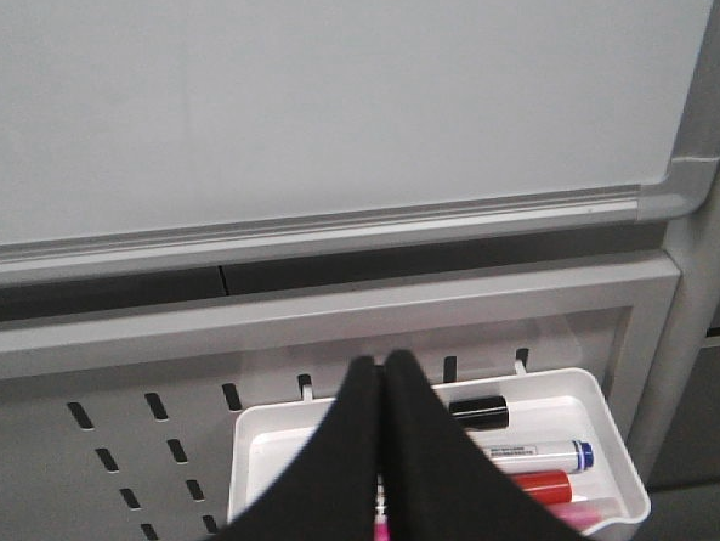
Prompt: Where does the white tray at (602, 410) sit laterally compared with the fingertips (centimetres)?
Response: right by 11.7 cm

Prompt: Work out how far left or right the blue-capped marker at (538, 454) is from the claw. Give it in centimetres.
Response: right by 8.0 cm

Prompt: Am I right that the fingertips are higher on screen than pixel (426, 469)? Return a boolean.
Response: true

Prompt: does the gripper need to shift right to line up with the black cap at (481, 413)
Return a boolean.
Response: true

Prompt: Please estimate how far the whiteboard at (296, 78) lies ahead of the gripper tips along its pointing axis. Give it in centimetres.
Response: 12.3 cm

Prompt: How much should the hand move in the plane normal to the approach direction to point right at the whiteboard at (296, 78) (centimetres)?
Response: left by 3.1 cm, up by 4.9 cm

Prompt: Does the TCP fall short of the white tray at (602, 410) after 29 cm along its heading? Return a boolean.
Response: false

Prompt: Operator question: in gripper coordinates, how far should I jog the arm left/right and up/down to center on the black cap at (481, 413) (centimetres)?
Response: right by 5.5 cm, down by 13.8 cm

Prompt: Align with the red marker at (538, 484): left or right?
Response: right

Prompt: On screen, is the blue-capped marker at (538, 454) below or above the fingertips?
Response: below

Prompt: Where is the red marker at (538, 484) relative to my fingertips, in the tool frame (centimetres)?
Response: right by 7.7 cm, down by 14.7 cm, forward by 13.4 cm

